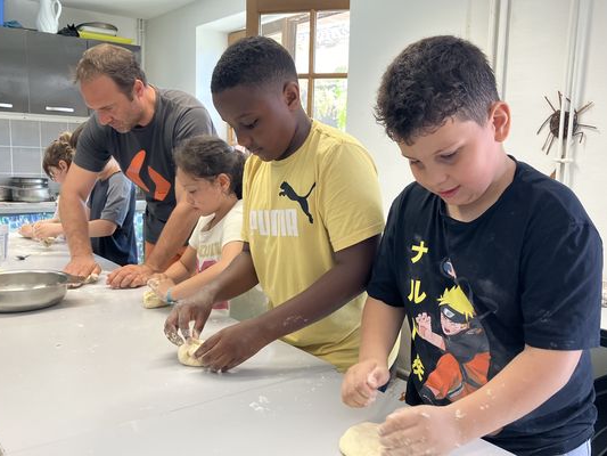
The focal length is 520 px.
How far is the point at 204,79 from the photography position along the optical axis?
15.1ft

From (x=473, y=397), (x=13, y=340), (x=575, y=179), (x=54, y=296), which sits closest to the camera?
(x=473, y=397)

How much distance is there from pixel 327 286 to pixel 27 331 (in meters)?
0.70

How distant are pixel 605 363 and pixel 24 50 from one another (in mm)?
4498

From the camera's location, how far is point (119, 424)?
0.76 meters

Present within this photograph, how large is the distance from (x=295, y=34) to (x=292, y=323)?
2.75m

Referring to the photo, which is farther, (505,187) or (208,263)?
(208,263)

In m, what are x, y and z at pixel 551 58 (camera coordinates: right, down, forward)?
(1.06, -0.72, 2.21)

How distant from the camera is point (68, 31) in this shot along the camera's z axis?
4.42m

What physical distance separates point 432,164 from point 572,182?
5.66ft

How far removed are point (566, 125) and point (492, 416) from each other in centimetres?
185

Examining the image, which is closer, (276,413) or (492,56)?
(276,413)

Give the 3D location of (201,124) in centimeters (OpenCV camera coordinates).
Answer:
(-34, -35, 175)

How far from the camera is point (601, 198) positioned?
6.84 ft

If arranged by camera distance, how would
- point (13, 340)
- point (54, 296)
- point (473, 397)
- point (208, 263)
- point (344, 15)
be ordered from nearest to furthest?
point (473, 397) < point (13, 340) < point (54, 296) < point (208, 263) < point (344, 15)

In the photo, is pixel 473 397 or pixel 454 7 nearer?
pixel 473 397

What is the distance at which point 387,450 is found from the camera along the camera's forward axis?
66 cm

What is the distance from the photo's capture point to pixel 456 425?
2.17 ft

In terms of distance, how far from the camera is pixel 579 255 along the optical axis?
0.68 meters

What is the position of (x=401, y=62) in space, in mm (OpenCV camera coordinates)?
(137, -232, 729)

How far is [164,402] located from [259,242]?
16.9 inches

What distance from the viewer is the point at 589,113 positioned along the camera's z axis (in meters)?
2.10

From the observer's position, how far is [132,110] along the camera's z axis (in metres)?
1.72
